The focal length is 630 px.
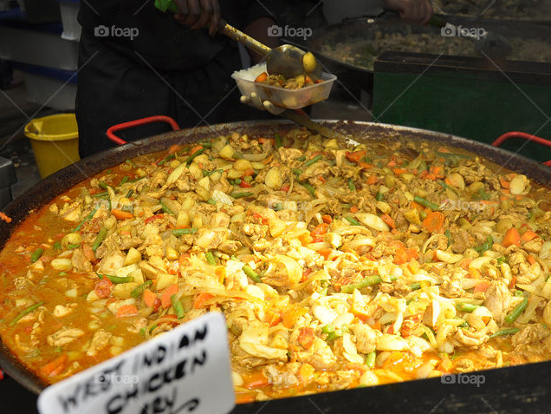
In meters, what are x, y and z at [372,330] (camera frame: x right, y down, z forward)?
(0.25, 0.32, 1.62)

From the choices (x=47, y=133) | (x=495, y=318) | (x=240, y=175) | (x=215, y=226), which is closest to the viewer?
(x=495, y=318)

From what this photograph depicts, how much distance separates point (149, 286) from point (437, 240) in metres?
0.92

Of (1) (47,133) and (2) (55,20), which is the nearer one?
(1) (47,133)

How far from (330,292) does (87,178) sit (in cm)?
124

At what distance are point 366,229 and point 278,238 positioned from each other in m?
0.30

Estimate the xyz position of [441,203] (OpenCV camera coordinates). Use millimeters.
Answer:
(602, -12, 2293)

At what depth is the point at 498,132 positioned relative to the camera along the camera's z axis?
318 cm

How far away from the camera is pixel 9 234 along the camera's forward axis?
2096mm

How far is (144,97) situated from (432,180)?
5.29 ft

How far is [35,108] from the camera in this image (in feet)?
22.5

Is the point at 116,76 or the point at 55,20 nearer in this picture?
the point at 116,76

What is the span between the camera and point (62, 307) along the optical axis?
180 cm

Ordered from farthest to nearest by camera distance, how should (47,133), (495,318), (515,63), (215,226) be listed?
(47,133), (515,63), (215,226), (495,318)

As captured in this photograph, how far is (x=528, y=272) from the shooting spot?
1.86 metres

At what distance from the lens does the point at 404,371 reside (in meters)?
1.57

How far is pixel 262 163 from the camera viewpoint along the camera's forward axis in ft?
8.69

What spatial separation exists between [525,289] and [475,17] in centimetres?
395

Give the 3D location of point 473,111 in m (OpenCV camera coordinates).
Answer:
(1.00, -0.48, 3.20)

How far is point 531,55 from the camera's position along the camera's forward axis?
490 centimetres

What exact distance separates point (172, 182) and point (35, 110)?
16.3 ft

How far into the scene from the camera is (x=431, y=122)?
3.31m

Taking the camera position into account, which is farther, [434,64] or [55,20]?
[55,20]
